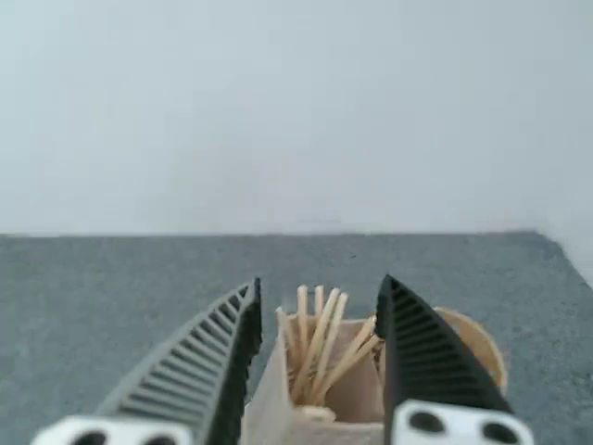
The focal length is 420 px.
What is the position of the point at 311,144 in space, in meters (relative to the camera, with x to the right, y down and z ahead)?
(0.020, -0.092, 0.484)

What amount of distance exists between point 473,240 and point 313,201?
0.986 ft

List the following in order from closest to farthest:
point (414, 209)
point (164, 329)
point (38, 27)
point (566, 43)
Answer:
point (38, 27)
point (164, 329)
point (566, 43)
point (414, 209)

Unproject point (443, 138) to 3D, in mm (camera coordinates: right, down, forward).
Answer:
(188, -108, 530)

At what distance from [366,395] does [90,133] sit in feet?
1.137

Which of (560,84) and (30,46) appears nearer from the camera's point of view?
(30,46)

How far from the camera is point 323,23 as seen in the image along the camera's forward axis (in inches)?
15.48

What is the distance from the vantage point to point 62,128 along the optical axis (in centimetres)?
40.0

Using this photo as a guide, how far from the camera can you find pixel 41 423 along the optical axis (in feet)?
1.085

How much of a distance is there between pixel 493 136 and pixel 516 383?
1.005 feet

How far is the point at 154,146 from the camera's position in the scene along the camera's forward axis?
1.432ft

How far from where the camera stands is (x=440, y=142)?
1.751ft

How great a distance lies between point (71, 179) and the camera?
1.446 ft

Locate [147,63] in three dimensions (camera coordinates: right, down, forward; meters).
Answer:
(-0.132, -0.144, 0.378)

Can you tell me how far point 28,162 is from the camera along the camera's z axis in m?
0.416

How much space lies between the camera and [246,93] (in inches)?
16.53

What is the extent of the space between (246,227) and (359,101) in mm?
212

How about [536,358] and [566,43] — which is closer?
[566,43]

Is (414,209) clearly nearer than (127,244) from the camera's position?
No

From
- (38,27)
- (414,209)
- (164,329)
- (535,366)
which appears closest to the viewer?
(38,27)

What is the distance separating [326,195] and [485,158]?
228 mm

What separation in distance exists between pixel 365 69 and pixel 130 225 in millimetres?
321

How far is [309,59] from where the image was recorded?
1.355 ft
